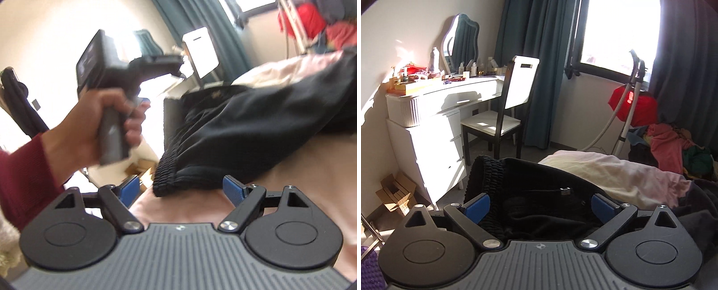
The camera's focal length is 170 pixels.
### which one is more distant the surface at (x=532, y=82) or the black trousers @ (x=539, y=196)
the surface at (x=532, y=82)

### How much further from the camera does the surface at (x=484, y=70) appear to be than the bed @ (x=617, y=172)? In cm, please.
79.7 centimetres

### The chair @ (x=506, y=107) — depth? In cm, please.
106.0 centimetres

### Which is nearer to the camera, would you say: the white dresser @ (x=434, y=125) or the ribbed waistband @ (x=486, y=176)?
the ribbed waistband

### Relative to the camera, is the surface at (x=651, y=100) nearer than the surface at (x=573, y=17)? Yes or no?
yes

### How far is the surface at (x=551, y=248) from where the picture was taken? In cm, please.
5.7 centimetres

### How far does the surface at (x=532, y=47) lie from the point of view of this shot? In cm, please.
144.7 centimetres

